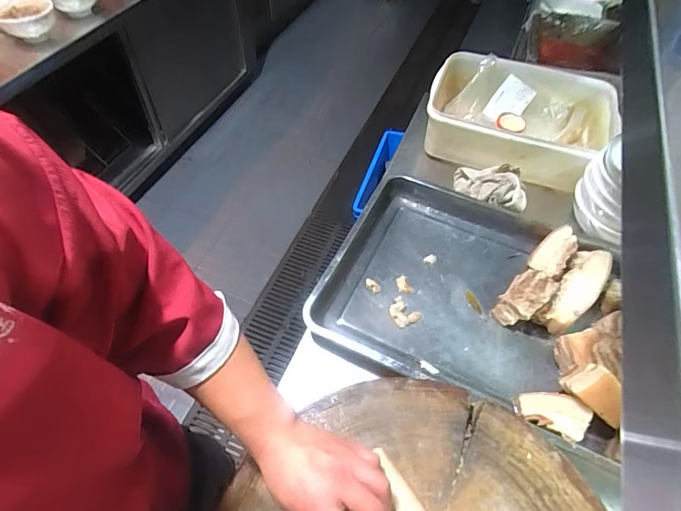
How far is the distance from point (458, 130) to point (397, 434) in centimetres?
62.4

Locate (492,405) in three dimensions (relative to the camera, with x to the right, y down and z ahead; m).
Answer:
(0.197, 0.194, 0.552)

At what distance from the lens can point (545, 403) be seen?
0.601 meters

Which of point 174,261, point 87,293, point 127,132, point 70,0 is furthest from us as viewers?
point 127,132

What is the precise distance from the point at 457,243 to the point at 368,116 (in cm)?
180.4

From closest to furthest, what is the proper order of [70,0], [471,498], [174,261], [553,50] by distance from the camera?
1. [174,261]
2. [471,498]
3. [553,50]
4. [70,0]

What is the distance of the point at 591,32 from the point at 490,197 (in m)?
0.697

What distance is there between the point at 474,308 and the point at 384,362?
0.688ft

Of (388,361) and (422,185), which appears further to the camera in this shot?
(422,185)

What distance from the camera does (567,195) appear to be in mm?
919

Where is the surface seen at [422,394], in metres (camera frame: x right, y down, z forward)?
(0.107, 0.182, 0.557)

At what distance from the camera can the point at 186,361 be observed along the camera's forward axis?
40.1 cm

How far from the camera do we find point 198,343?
399mm

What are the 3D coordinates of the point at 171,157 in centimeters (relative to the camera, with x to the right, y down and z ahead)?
(-90.3, -52.3, 227.9)

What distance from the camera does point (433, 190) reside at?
86.3 cm

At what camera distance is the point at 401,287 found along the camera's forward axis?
768 millimetres

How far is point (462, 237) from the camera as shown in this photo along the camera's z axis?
0.836m

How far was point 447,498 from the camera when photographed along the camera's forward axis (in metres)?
0.499

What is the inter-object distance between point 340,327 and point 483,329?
9.51 inches

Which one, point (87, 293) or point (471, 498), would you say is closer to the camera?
point (87, 293)

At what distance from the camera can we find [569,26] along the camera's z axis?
1138 millimetres

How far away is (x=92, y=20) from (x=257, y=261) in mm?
1078

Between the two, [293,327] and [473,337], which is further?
[293,327]
